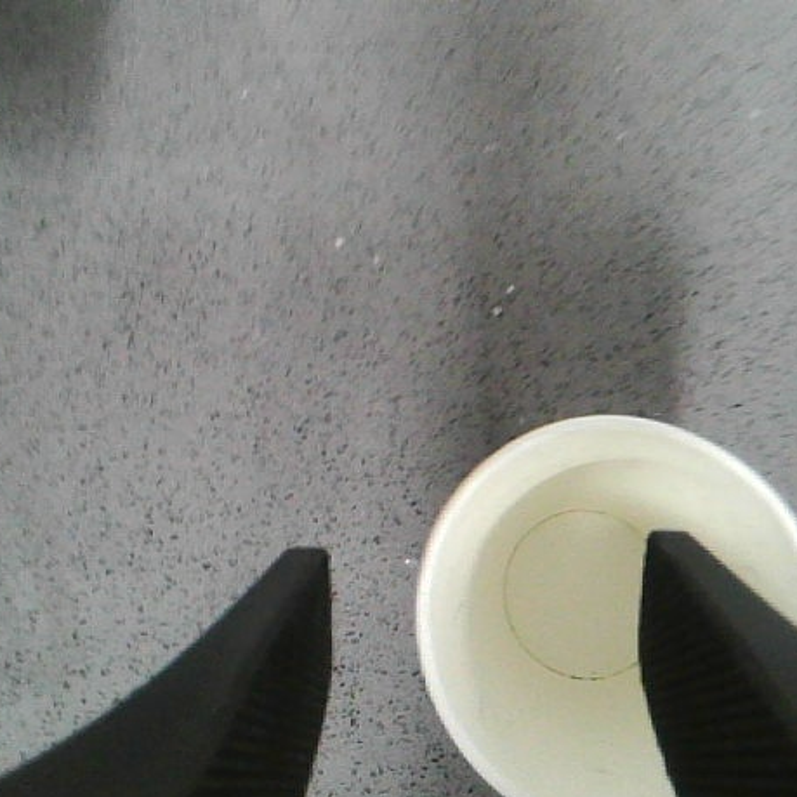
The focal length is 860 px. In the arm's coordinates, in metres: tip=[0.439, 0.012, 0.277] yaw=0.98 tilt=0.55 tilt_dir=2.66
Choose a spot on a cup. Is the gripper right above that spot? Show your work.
Cup: pixel (533, 554)
Going straight down, the gripper lands at: (501, 554)
Offset right in the picture ≈ 0.012 m
Offset up in the picture ≈ -0.002 m
Picture right, in the arm's axes = (cos(yaw), sin(yaw)) = (cos(0.98), sin(0.98)) = (0.557, 0.830)
Picture up, in the arm's axes = (-sin(yaw), cos(yaw)) = (-0.830, 0.557)
Move = offset right × picture right + offset up × picture up = 0.012 × (0.557, 0.830) + (-0.002) × (-0.830, 0.557) = (0.008, 0.009) m
New position = tip + move = (0.439, 0.012) + (0.008, 0.009) = (0.447, 0.021) m
Length of the move = √(0.008² + 0.009²) = 0.012 m
Lined up (within 0.02 m)? 0.012 < 0.02, so yes
